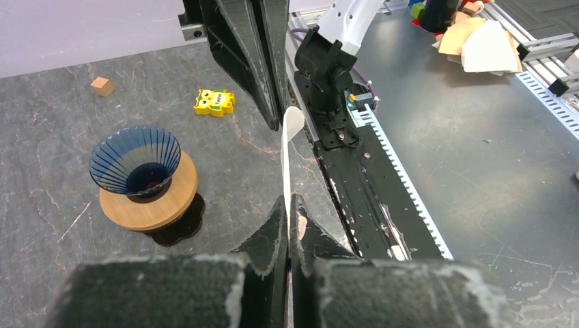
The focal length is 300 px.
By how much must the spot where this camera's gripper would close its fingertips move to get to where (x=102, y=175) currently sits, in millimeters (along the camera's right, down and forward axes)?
(-210, -7, 174)

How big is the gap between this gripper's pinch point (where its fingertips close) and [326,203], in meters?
0.32

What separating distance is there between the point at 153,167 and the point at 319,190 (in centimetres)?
24.7

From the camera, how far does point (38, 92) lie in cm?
58.1

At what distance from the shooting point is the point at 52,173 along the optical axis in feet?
1.60

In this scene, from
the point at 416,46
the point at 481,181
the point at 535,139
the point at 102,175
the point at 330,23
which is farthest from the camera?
the point at 416,46

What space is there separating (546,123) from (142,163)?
27.55 inches

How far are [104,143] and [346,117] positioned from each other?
37.1 centimetres

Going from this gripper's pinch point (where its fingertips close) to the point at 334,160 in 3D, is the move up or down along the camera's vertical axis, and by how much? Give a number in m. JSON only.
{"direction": "up", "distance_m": 0.027}

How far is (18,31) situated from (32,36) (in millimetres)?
20

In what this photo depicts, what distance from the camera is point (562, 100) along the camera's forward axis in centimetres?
58.3

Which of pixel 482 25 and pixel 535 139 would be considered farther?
pixel 482 25

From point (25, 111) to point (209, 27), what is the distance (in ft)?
1.92

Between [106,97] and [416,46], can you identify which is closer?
[106,97]

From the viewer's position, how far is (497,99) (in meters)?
0.58

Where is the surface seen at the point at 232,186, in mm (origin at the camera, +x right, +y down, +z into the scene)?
(-100, 34, 480)

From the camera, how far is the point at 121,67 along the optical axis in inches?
24.45

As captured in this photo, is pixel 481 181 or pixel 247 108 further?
pixel 247 108

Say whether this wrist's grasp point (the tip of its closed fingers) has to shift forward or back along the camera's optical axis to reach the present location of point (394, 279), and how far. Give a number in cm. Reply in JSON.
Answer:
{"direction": "back", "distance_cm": 11.7}

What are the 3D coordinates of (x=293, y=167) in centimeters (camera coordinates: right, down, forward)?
(0.0, 0.5, 50.0)

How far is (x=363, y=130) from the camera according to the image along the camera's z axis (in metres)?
0.54

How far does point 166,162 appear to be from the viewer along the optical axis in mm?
372

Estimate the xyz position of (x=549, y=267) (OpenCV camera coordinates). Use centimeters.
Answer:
(36.4, 14.6, 41.7)

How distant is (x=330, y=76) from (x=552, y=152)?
42.4cm

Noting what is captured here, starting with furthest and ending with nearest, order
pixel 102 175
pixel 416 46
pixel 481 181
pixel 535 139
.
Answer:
pixel 416 46, pixel 535 139, pixel 481 181, pixel 102 175

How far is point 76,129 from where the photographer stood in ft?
1.75

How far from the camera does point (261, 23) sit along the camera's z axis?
171mm
